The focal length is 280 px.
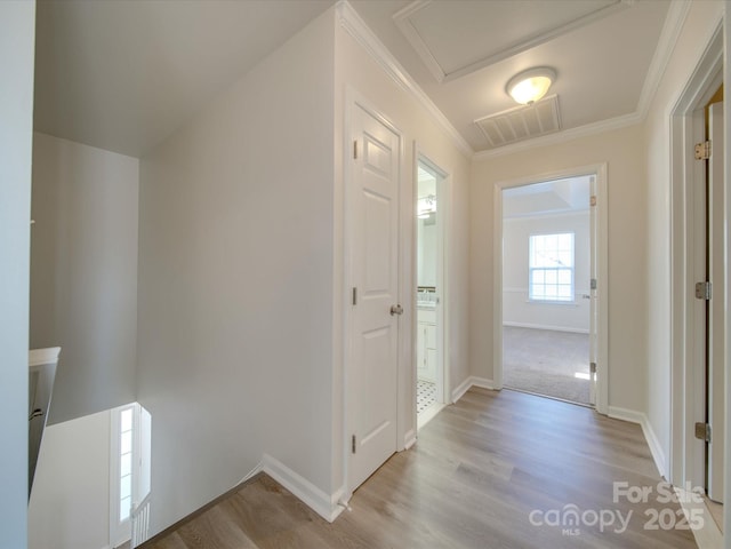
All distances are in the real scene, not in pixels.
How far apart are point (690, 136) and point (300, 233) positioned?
2.24 meters

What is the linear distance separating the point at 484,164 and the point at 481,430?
2650 mm

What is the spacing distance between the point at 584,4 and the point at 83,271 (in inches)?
180

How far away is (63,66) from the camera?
186 cm

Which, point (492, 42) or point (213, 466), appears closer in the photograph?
point (492, 42)

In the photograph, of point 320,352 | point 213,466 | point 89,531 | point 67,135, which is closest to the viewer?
point 320,352

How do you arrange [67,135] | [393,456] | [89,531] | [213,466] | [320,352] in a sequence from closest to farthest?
[320,352], [393,456], [213,466], [67,135], [89,531]

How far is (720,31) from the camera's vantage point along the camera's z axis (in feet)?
3.63

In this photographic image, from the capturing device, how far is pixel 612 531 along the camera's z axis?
1340 mm

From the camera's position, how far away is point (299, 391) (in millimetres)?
1590

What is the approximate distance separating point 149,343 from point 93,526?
3576 mm

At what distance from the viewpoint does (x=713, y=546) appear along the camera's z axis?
4.07ft

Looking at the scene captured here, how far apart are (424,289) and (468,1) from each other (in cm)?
291

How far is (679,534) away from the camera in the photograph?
132cm

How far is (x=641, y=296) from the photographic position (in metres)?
2.35

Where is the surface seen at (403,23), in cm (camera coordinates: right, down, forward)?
(21, -137, 155)

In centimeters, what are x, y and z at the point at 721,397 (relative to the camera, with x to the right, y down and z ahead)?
(185, 64, 147)

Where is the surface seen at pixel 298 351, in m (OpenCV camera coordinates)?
(-0.38, 0.44, 1.61)

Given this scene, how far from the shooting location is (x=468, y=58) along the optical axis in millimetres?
1820

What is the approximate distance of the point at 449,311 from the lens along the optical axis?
2703mm

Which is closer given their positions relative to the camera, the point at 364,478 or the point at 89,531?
the point at 364,478

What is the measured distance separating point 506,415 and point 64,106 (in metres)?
4.49

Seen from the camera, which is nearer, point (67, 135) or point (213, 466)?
point (213, 466)
